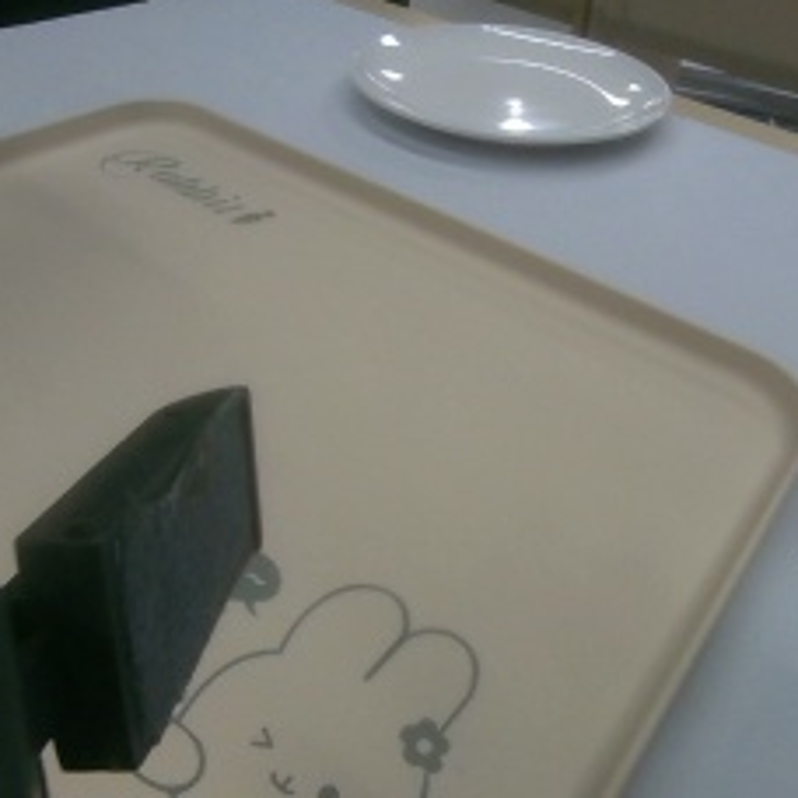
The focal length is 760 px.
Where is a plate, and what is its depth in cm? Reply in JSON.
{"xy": [512, 85], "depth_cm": 49.7}
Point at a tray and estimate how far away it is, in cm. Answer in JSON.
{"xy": [530, 446], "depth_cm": 25.4}
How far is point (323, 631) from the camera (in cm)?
19.7
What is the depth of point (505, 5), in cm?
176.7
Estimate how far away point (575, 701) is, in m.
0.189
